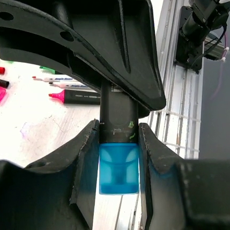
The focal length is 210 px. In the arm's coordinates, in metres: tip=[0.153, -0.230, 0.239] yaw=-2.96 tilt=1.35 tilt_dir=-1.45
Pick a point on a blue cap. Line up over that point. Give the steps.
Blue cap: at (118, 170)
Going straight down, the gripper lands at: (120, 126)
Error right in the image ≈ -0.001 m
Error up in the image ≈ -0.030 m
Image right, in the arm's axes = (cos(yaw), sin(yaw)) = (cos(-2.96), sin(-2.96)) = (-0.984, -0.181)
Image up, in the arm's axes = (-sin(yaw), cos(yaw)) = (0.181, -0.984)
Move = error right * image right + error up * image up = -0.001 * (-0.984, -0.181) + (-0.030) * (0.181, -0.984) = (-0.004, 0.030) m
Target = tip + move = (0.153, -0.230) + (-0.004, 0.030) = (0.149, -0.200) m
Length of the move = sqrt((-0.004)^2 + 0.030^2) = 0.030 m
Lined up before the move (within 0.02 m)? 0.030 >= 0.02, so no
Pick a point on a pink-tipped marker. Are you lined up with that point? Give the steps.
Pink-tipped marker: at (81, 97)
Going straight down, the gripper lands at: (120, 126)
Error right in the image ≈ -0.025 m
Error up in the image ≈ 0.129 m
Image right, in the arm's axes = (cos(yaw), sin(yaw)) = (cos(-2.96), sin(-2.96)) = (-0.984, -0.181)
Image up, in the arm's axes = (-sin(yaw), cos(yaw)) = (0.181, -0.984)
Move = error right * image right + error up * image up = -0.025 * (-0.984, -0.181) + 0.129 * (0.181, -0.984) = (0.048, -0.122) m
Target = tip + move = (0.153, -0.230) + (0.048, -0.122) = (0.201, -0.352) m
Length of the move = sqrt(0.048^2 + (-0.122)^2) = 0.131 m
Lined up (within 0.02 m)? 0.131 >= 0.02, so no
